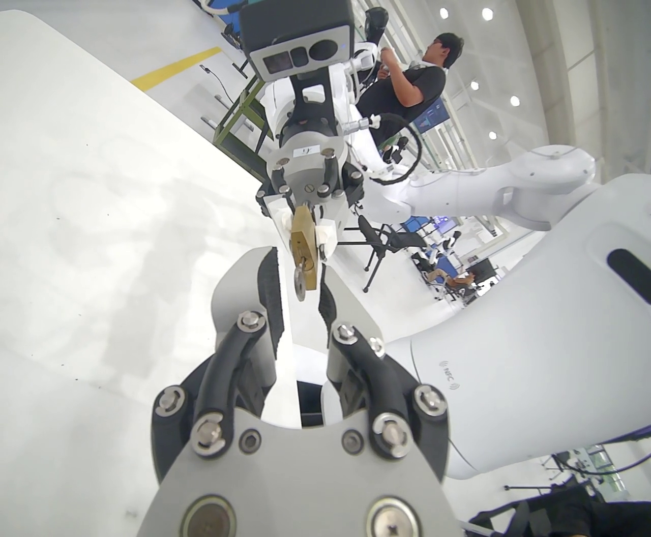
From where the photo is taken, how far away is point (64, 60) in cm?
33.5

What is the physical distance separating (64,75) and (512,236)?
20.503 feet

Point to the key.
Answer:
(299, 286)

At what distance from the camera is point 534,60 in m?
3.563

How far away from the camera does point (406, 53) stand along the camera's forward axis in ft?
14.047

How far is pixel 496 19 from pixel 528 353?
5886mm

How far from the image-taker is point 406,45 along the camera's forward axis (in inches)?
165.92

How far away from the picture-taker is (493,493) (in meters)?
2.185

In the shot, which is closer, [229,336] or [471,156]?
[229,336]

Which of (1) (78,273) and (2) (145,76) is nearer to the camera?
(1) (78,273)

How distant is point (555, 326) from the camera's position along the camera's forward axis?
260mm

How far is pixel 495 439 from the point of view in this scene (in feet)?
0.927

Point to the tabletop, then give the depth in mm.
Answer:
(101, 203), 277 mm

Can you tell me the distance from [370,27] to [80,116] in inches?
98.11

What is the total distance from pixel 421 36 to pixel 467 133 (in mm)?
2029

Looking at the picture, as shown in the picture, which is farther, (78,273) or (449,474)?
(449,474)

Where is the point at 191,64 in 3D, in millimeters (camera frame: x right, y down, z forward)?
(-1197, -2133, 2373)

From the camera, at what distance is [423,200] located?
508 mm

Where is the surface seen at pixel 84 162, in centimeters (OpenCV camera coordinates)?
(-27.9, -13.6, 28.5)

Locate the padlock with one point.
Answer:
(304, 243)
